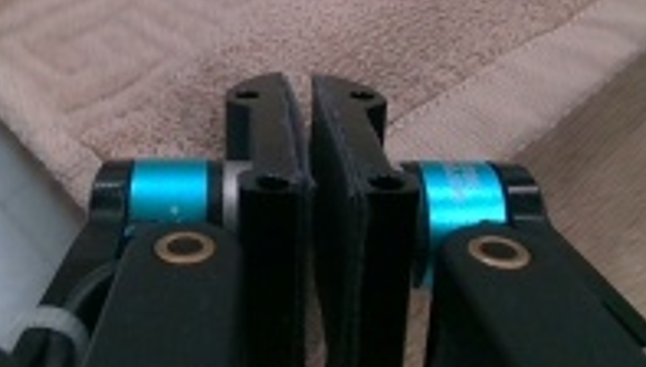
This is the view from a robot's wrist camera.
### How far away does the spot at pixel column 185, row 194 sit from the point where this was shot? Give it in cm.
Around 8 centimetres.

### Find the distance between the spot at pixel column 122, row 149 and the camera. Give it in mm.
Roughly 134 millimetres.

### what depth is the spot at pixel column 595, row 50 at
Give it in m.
0.17 metres or so.

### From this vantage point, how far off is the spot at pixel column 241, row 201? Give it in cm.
Depth: 8 centimetres.

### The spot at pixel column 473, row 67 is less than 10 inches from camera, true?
Yes

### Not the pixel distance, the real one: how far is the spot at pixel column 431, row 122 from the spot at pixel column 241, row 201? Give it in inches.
approx 3 inches

